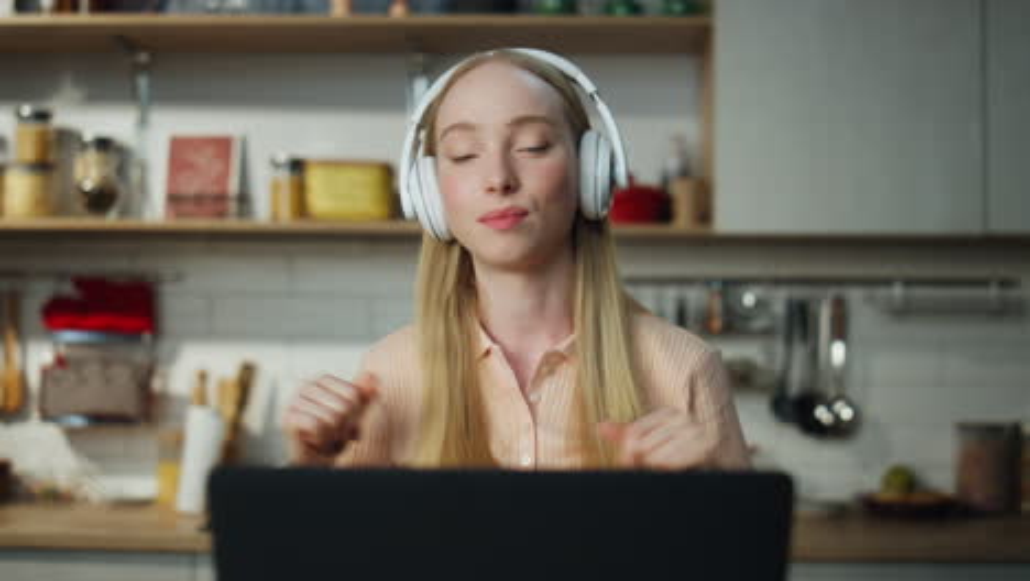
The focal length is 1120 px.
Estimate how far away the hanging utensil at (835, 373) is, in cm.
299.8
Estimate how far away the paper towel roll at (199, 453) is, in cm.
278.5
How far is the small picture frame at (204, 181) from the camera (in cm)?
301.8
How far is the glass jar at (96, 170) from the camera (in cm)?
293.4
